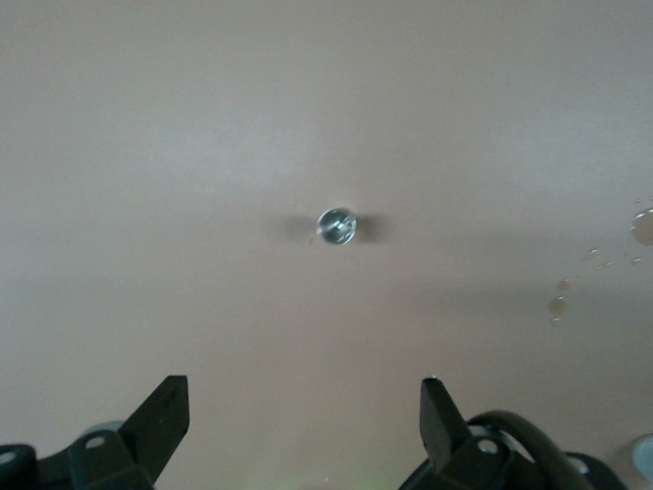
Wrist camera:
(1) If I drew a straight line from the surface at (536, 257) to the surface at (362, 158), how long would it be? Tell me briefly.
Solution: Roughly 31.0 cm.
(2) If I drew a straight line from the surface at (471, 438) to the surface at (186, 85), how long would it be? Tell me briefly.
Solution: Roughly 64.7 cm.
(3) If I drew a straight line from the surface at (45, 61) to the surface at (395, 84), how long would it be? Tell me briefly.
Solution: Roughly 56.0 cm.
